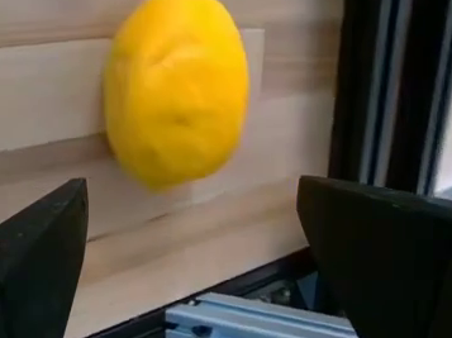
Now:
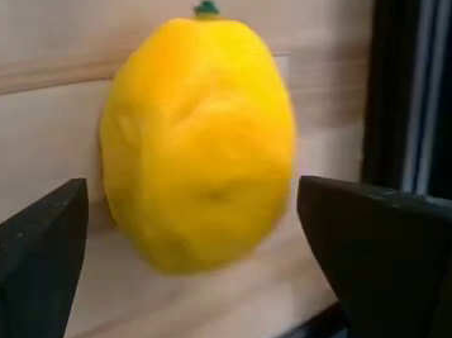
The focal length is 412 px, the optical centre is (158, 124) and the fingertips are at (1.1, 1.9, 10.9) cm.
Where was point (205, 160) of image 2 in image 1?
[173, 93]
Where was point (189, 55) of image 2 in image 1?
[166, 17]
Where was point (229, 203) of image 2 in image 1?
[193, 127]
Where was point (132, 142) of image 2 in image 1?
[122, 82]
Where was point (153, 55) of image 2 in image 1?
[140, 17]
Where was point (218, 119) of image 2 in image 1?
[185, 64]
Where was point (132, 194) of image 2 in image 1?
[120, 118]
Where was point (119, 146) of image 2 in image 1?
[115, 86]
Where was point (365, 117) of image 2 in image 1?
[336, 86]
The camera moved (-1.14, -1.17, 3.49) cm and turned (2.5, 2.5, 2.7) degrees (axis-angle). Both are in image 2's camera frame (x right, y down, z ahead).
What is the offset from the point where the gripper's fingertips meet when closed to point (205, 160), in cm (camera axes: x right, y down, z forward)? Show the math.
Same point in image 1: (173, 93)
Lens distortion: small
Without the rotation = (173, 93) rotated by (-2.5, -2.5, -2.7) degrees = (154, 111)
Shift in x = 154 - 205 = -51 px
Pixels from centre = 154 - 158 = -4 px
Depth = (focal length · move right - pixels from centre · move ahead) / shift = (412 · (-1.14) - (-4) · 3.49) / (-51) = (-469.68 - (-13.96)) / (-51) = -455.72 / (-51) = 8.9 cm
Right of the camera = (x - centre x) · depth / focal length = (205 - 158) · 8.9 / 412 = 1.0 cm
Down from the camera = (y - centre y) · depth / focal length = (160 - 124) · 8.9 / 412 = 0.8 cm
From the fingertips = (right, down, depth) - fingertips = (1.0, 0.8, 8.9) - (1.1, 1.9, 10.9) = (-0.1, -1.1, -2.0) cm
Between the fingers? maybe
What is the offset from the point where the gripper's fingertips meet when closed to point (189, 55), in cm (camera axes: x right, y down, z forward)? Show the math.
Same point in image 1: (166, 17)
Lens distortion: small
Without the rotation = (166, 17) rotated by (-2.5, -2.5, -2.7) degrees = (143, 36)
Shift in x = 143 - 189 = -46 px
Pixels from centre = 143 - 158 = -15 px
Depth = (focal length · move right - pixels from centre · move ahead) / shift = (412 · (-1.14) - (-15) · 3.49) / (-46) = (-469.68 - (-52.35)) / (-46) = -417.33 / (-46) = 9.1 cm
Right of the camera = (x - centre x) · depth / focal length = (189 - 158) · 9.1 / 412 = 0.7 cm
Down from the camera = (y - centre y) · depth / focal length = (55 - 124) · 9.1 / 412 = -1.5 cm
From the fingertips = (right, down, depth) - fingertips = (0.7, -1.5, 9.1) - (1.1, 1.9, 10.9) = (-0.4, -3.4, -1.8) cm
Between the fingers? no
